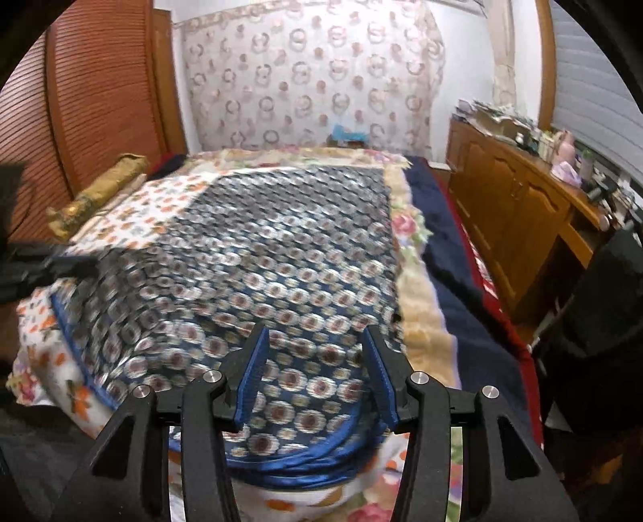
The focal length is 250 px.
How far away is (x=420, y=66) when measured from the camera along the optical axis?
1.348 meters

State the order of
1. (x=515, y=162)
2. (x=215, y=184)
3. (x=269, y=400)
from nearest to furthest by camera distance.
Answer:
(x=269, y=400) < (x=215, y=184) < (x=515, y=162)

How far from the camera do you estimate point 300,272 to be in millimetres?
217

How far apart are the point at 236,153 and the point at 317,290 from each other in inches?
59.02

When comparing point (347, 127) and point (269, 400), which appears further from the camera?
point (347, 127)

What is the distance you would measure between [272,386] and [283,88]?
2206 mm

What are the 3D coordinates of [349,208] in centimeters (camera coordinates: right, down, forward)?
(3.8, -6.4, 26.6)

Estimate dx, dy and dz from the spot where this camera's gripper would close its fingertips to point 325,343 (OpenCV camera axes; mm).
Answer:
(6, 16, 33)

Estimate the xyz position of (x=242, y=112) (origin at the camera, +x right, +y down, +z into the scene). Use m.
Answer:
(-0.657, -1.377, 1.833)

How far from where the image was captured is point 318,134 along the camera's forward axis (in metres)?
1.931

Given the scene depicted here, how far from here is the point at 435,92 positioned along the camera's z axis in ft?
4.898

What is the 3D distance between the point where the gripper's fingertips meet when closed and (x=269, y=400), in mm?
59

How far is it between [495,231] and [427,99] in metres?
1.238

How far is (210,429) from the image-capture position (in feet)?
0.180

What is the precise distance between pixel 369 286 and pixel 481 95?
237.4 centimetres

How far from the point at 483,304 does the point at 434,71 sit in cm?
197.1

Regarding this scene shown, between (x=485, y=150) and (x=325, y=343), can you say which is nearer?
(x=325, y=343)

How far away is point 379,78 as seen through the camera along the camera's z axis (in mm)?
1517

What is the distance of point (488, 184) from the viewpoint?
119.8cm

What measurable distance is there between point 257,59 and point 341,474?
2.373 m

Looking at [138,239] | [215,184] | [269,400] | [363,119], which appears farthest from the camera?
[363,119]

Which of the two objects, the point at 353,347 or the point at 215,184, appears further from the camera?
the point at 215,184

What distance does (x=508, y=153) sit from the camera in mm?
935

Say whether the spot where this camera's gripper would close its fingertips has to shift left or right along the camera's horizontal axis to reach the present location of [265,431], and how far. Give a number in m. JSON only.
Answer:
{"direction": "left", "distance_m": 0.032}

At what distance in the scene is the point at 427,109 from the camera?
1591mm

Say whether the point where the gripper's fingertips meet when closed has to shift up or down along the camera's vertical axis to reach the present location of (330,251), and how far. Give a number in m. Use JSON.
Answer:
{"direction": "up", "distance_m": 0.049}

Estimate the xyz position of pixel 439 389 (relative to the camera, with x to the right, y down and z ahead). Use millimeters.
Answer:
(43, 43, 71)
